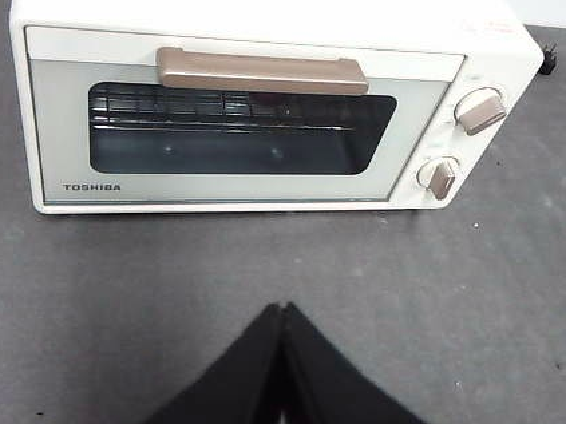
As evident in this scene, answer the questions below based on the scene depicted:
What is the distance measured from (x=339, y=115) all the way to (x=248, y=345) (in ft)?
1.266

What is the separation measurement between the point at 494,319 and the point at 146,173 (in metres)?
0.326

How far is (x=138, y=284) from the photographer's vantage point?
487 mm

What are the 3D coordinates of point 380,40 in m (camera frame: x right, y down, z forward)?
(0.065, -0.114, 0.404)

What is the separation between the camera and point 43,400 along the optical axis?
0.414 metres

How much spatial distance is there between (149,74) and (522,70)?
0.880 feet

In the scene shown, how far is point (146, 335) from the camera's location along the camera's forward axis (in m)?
0.461

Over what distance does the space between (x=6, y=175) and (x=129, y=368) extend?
0.212 meters

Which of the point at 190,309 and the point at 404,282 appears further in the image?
the point at 404,282

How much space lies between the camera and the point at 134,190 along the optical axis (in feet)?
1.574

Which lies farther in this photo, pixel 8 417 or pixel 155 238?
pixel 155 238

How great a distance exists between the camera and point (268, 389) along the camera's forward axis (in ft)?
0.332

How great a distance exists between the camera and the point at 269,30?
38.1 centimetres

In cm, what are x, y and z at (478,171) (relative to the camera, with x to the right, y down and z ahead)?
(21.5, -4.4, 66.9)

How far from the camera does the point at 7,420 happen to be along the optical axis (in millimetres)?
402

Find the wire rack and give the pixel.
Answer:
(230,110)

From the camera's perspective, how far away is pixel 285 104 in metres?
0.477

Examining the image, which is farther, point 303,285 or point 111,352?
point 303,285
